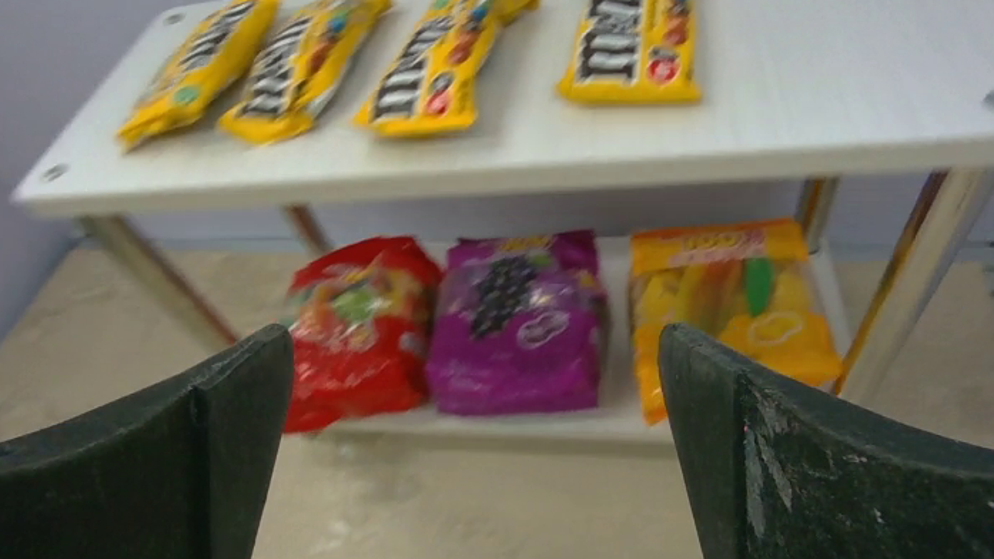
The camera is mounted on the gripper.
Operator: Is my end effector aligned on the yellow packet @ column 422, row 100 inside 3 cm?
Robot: nope
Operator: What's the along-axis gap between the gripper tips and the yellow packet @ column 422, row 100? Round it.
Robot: 16 cm
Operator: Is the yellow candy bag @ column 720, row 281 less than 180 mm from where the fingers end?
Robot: nope
